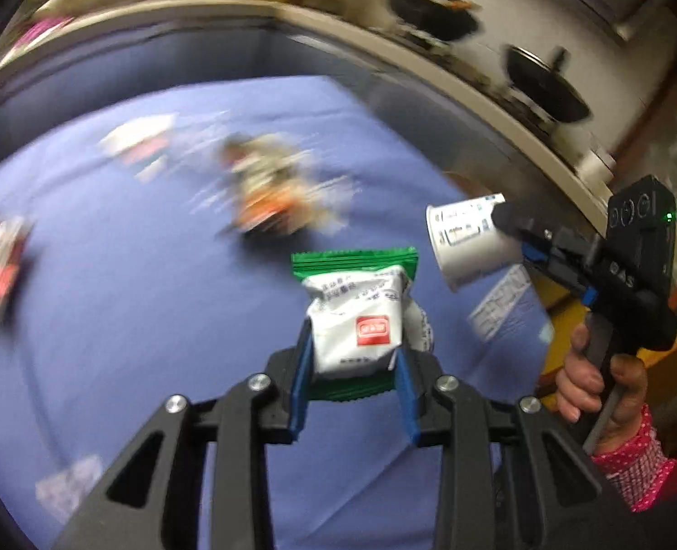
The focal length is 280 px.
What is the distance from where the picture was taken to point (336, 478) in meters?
0.145

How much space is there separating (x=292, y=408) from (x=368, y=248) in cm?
19.9

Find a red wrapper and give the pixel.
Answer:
(2, 269)

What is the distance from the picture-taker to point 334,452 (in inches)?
6.12

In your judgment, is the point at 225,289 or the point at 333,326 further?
the point at 225,289

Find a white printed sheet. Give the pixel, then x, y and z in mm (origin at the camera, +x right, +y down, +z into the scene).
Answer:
(503, 301), at (199, 33, 297)

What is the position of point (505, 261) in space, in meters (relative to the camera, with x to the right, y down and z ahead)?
(0.105, -0.008, 0.153)

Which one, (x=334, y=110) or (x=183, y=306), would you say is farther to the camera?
(x=334, y=110)

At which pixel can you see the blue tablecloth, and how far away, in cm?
(143, 323), 15.2 cm

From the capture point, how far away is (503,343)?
0.264m

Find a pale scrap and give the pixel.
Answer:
(71, 482)

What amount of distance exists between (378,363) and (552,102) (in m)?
0.792

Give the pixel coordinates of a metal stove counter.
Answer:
(507, 92)

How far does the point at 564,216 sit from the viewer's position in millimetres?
472

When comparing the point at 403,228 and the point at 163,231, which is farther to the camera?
the point at 403,228

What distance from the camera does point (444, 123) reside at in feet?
1.727

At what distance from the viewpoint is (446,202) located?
0.333 m

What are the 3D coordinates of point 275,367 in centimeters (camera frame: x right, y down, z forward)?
(-2.1, 3.0, 8.6)

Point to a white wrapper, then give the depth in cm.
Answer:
(139, 142), 21.2 cm

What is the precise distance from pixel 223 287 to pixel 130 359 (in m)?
0.086

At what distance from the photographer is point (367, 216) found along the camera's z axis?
0.271 m

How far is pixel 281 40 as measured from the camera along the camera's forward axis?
57.7 cm

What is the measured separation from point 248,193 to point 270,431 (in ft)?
0.626
